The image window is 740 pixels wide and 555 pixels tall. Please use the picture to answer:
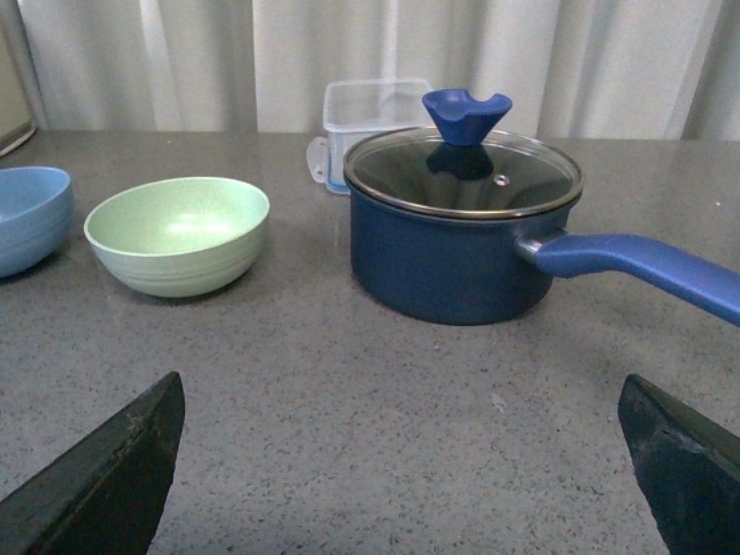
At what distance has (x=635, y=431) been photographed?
0.098 meters

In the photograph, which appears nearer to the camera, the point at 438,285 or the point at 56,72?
the point at 438,285

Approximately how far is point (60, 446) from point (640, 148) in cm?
72.6

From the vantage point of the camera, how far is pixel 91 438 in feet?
0.255

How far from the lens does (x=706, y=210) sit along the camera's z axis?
550 millimetres

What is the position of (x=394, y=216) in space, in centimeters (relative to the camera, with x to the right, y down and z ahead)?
(1.6, -3.9, 34.1)

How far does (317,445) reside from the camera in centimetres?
28.2

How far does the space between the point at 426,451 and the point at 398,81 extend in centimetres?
55.6

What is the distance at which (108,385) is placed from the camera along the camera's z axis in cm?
31.6

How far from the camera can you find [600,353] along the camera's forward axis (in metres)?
0.353

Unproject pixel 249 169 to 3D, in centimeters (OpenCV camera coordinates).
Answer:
(-14.3, -12.8, 62.4)

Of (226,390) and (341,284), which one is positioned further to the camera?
(341,284)

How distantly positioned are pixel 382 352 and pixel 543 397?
10.1 cm

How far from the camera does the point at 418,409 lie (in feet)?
1.005

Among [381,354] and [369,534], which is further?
[381,354]

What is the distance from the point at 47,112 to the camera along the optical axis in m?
0.738

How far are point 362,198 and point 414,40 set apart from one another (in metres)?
0.417

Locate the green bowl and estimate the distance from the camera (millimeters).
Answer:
[177,237], 446 millimeters
